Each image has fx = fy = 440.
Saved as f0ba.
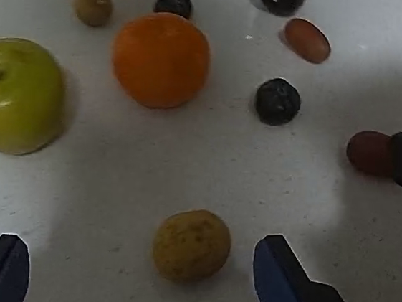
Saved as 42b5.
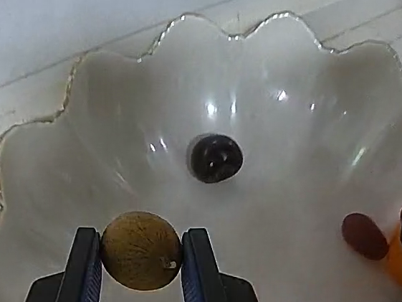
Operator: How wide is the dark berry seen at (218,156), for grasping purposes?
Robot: 3.2 centimetres.
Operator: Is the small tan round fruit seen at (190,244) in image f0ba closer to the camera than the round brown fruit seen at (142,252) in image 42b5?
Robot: Nope.
